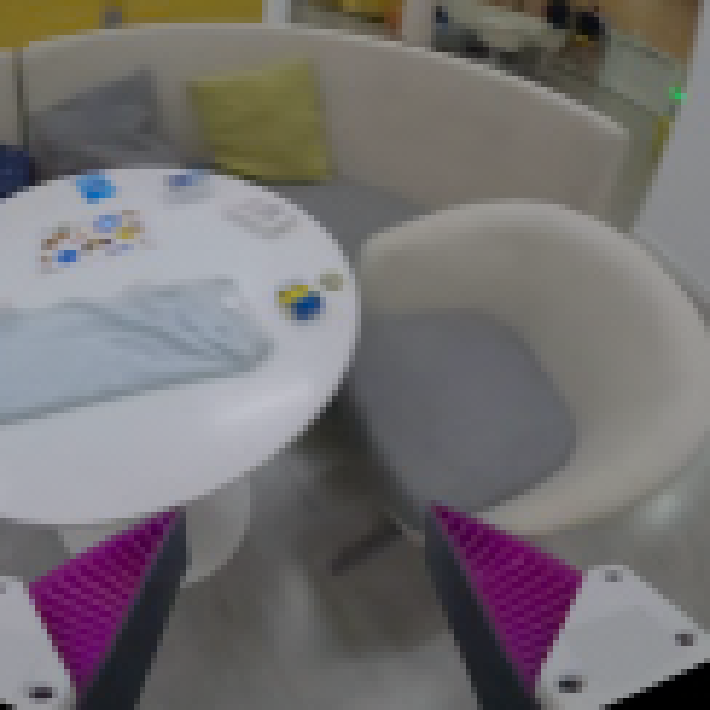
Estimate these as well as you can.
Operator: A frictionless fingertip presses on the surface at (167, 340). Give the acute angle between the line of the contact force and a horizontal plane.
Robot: 84°
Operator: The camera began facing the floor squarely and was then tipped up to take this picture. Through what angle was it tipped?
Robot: 46°
